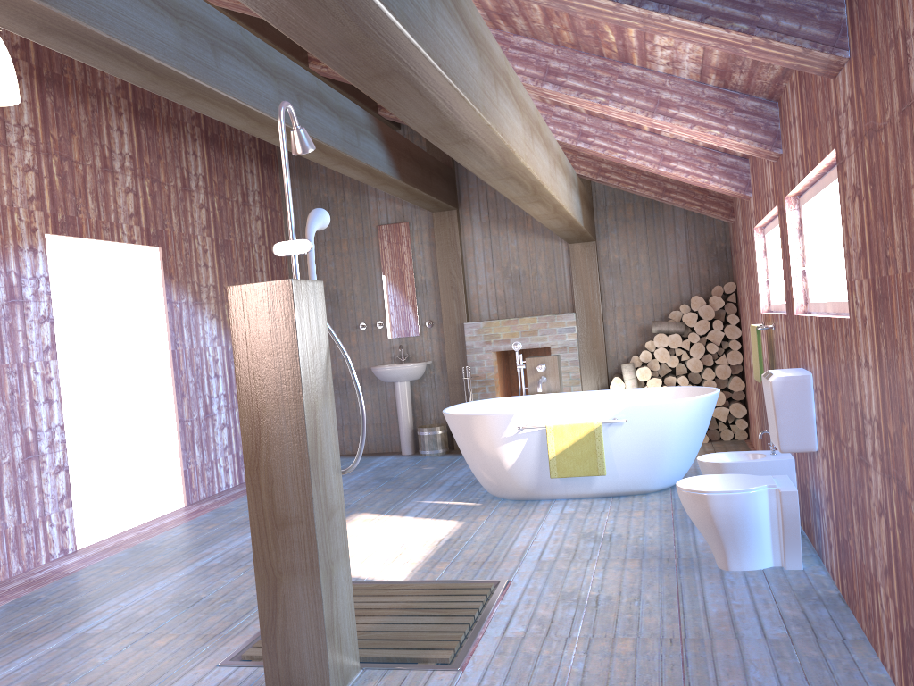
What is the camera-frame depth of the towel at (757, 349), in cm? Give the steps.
Edges: (754, 324), (759, 381)
True span across the view ~ 36.6 cm
Apparent span = sqrt((759 - 754)**2 + (381 - 324)**2) = 57 px
Focal length ~ 790 px
Distance from the camera = focal length * true span / apparent span = 790 * 36.6 / 57 = 507.3 cm
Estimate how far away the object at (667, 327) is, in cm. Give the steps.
Edges: (651, 326), (688, 329)
True span across the view ~ 34.5 cm
Apparent span = sqrt((688 - 651)**2 + (329 - 326)**2) = 37 px
Distance from the camera = focal length * true span / apparent span = 790 * 34.5 / 37 = 736.6 cm
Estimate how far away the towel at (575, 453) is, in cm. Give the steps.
Edges: (547, 450), (604, 450)
True span across the view ~ 37.2 cm
Apparent span = 604 - 547 = 57 px
Distance from the camera = focal length * true span / apparent span = 790 * 37.2 / 57 = 515.6 cm
